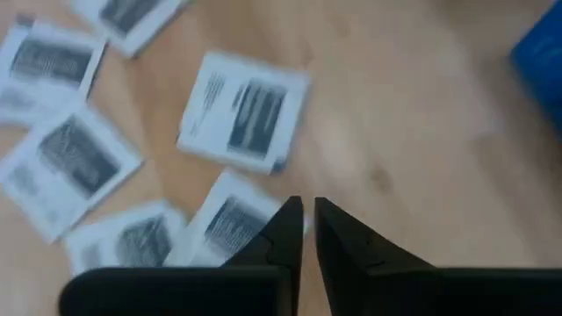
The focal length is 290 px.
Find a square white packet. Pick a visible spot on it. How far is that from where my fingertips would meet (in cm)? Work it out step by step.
Where the fingertips would meet: at (310, 207), depth ≈ 10.9 cm
Square white packet: at (73, 161), depth ≈ 13.9 cm
Forward = object depth - fingertip depth = 13.9 - 10.9 = 3.0 cm
Right of the fingertips ≈ -11.4 cm
Down from the fingertips ≈ -1.8 cm
Total distance = √(forward² + right² + down²) = √(3.0² + (-11.4)² + (-1.8)²) = 11.9 cm
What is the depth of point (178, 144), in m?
0.14
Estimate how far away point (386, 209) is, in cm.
14.1
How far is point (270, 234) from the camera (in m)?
0.07
